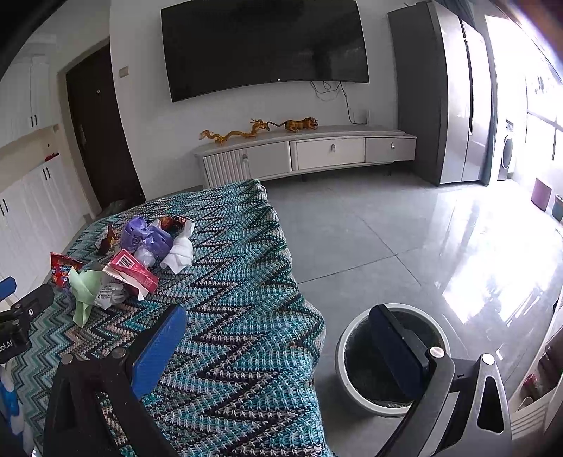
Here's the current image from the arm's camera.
Verify: the spot at (251,137) has smaller depth from the camera than the bin at (347,338).
no
Distance of the spot at (115,262) from the lens?
21.7 cm
What distance separates the spot at (239,248) from the bin at (347,338)?
27.6 cm
If I'm looking through this camera, how far away is the spot at (239,248)?
29.5 cm
